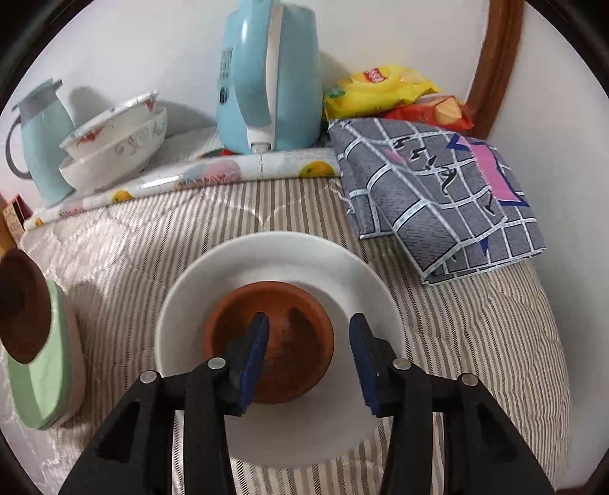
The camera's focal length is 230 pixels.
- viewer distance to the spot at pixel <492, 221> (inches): 8
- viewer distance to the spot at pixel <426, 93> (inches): 9
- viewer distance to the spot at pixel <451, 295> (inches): 7
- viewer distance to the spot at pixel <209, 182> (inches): 9
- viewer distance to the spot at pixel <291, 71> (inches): 8
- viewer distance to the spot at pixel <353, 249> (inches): 8
